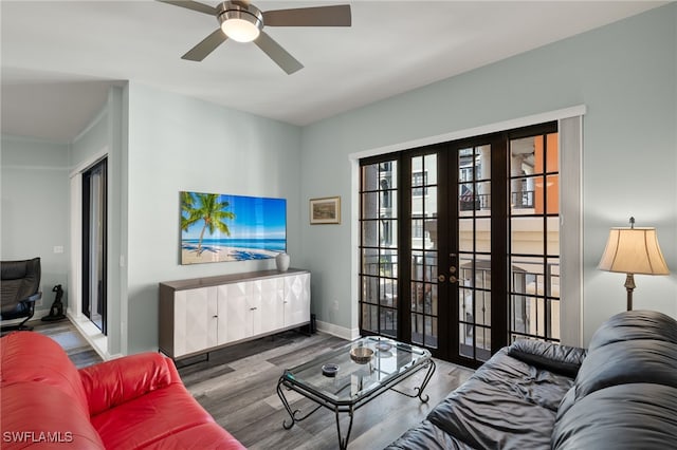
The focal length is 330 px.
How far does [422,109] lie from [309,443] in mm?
3228

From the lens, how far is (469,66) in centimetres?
312

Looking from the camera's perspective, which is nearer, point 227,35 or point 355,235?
point 227,35

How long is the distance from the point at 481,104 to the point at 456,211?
3.48 ft

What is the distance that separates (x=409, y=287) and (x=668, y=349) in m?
2.48

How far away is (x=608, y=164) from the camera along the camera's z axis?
98.4 inches

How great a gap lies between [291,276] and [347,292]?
2.47ft

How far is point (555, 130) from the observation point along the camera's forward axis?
2789mm

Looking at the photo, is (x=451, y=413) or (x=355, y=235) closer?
(x=451, y=413)

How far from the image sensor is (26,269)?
15.2 ft

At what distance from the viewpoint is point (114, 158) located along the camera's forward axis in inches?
135

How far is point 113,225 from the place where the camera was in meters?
3.44

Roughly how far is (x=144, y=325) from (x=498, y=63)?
4.33 metres

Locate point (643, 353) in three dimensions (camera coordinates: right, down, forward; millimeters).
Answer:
(1238, 521, 1338)

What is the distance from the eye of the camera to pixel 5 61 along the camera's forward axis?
2.91 m

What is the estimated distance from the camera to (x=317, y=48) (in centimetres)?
278

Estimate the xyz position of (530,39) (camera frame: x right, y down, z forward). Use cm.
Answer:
(157, -152, 270)

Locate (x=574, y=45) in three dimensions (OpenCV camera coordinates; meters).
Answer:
(1.90, -1.44, 2.64)

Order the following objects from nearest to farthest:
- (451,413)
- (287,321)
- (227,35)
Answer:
(451,413) < (227,35) < (287,321)

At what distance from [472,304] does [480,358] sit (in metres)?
0.52

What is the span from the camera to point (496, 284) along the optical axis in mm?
3104

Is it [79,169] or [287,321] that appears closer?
[287,321]

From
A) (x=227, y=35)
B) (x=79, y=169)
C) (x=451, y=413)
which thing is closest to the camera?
(x=451, y=413)
